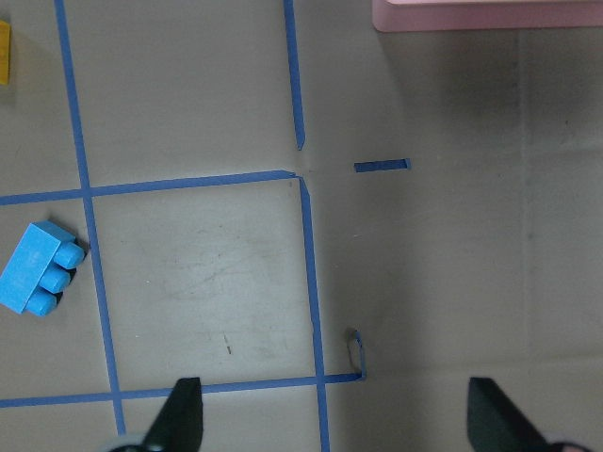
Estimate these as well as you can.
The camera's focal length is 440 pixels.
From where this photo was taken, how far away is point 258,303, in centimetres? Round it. Somewhere near 50 centimetres.
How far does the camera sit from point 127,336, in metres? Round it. 0.50 metres or so.
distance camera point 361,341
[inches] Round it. Around 20 inches.
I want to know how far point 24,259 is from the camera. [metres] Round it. Somewhere near 0.46 metres.
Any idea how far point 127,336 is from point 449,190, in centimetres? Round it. The distance is about 40 centimetres.
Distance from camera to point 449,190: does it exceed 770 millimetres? no
